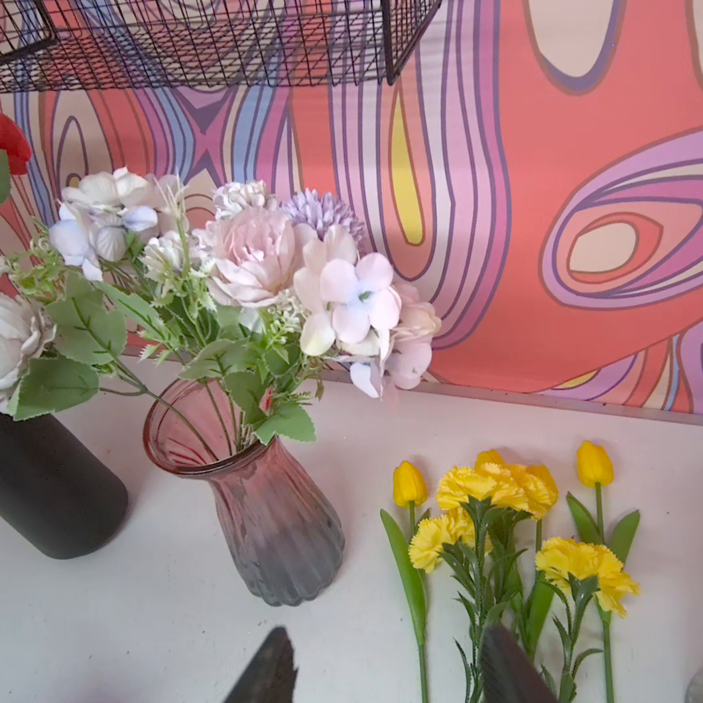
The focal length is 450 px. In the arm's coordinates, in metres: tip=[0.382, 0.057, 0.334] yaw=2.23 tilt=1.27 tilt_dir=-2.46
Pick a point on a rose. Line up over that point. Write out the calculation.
Rose: pixel (6, 327)
Going straight down, the gripper lands: below the picture
Offset right in the picture ≈ -0.221 m
Offset up in the picture ≈ 0.172 m
Picture right, in the arm's axes = (cos(yaw), sin(yaw)) = (cos(2.23), sin(2.23)) = (-0.612, 0.790)
Picture up, in the arm's axes = (-sin(yaw), cos(yaw)) = (-0.790, -0.612)
Move = offset right * picture right + offset up * picture up = -0.221 * (-0.612, 0.790) + 0.172 * (-0.790, -0.612) = (-0.001, -0.280) m
New position = tip + move = (0.382, 0.057) + (-0.001, -0.280) = (0.381, -0.223) m
Length of the move = sqrt((-0.001)^2 + (-0.280)^2) = 0.280 m
Already lined up (within 0.02 m)? 0.280 >= 0.02, so no
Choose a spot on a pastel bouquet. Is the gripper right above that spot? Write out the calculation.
Pastel bouquet: pixel (262, 294)
Going straight down, the gripper lands: below the picture
Offset right in the picture ≈ -0.065 m
Offset up in the picture ≈ 0.162 m
Picture right, in the arm's axes = (cos(yaw), sin(yaw)) = (cos(2.23), sin(2.23)) = (-0.612, 0.790)
Picture up, in the arm's axes = (-sin(yaw), cos(yaw)) = (-0.790, -0.612)
Move = offset right * picture right + offset up * picture up = -0.065 * (-0.612, 0.790) + 0.162 * (-0.790, -0.612) = (-0.088, -0.150) m
New position = tip + move = (0.382, 0.057) + (-0.088, -0.150) = (0.294, -0.093) m
Length of the move = sqrt((-0.088)^2 + (-0.150)^2) = 0.174 m
Lined up (within 0.02 m)? 0.174 >= 0.02, so no
